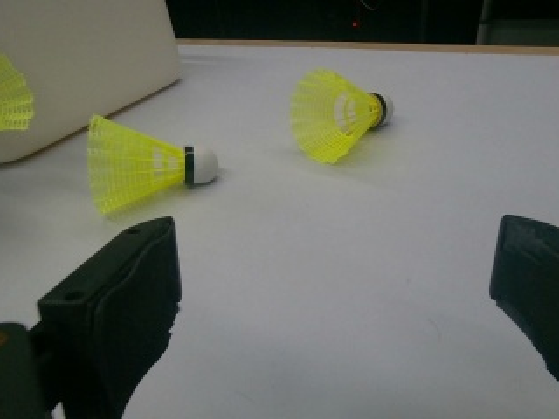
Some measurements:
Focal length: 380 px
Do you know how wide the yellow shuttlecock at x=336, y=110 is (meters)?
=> Approximately 0.057 meters.
